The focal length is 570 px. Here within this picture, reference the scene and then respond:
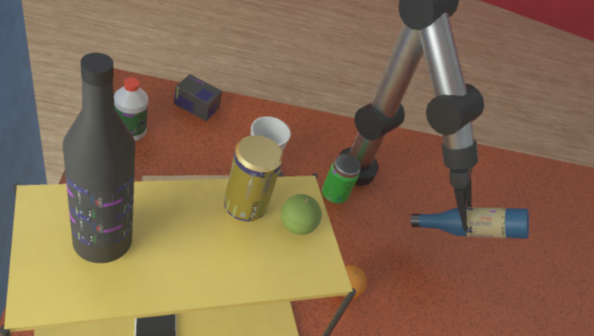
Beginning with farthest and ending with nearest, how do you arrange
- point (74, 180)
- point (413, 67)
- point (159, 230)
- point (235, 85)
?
1. point (235, 85)
2. point (413, 67)
3. point (159, 230)
4. point (74, 180)

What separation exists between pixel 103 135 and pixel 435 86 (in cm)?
65.5

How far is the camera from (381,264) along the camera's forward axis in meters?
1.190

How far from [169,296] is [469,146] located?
629 millimetres

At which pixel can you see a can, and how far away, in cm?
(253, 177), 75.7 cm

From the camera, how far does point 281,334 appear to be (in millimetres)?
1023

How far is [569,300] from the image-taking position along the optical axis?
1.244 meters

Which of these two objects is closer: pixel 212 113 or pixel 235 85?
pixel 212 113

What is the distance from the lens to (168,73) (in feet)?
8.714

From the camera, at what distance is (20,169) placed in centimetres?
148.5

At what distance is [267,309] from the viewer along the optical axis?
1.050 m

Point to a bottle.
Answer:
(132, 107)

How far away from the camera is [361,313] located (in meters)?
1.102

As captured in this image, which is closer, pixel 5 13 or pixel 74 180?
pixel 74 180

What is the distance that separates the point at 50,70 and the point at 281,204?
6.541ft

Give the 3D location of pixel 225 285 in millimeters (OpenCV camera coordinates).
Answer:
(-95, 157, 757)

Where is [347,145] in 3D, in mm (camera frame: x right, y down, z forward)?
(127, -55, 1406)

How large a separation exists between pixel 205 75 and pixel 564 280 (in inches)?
74.78

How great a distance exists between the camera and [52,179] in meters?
2.120

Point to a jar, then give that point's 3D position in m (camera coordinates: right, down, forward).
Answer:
(340,179), at (0.094, 0.024, 1.208)
